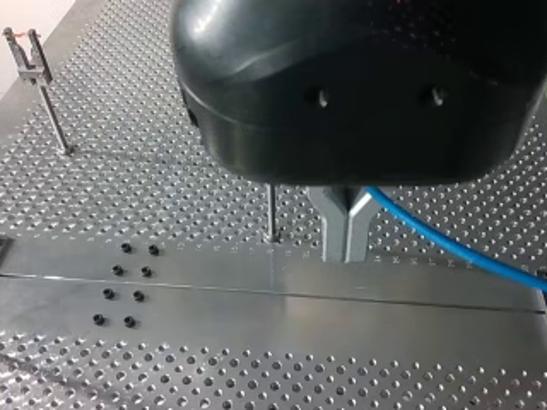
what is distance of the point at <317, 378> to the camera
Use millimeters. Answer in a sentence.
The depth of the point at <317, 378> is 475 mm.

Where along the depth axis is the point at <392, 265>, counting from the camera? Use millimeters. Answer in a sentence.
Seen from the camera, the point at <392, 265> lies at a depth of 562 mm.

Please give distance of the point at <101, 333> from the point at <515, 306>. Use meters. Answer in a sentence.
The estimated distance from the point at <515, 306> to the point at <101, 333> is 0.416 m.

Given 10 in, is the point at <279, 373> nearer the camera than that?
No

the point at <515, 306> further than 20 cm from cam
Yes

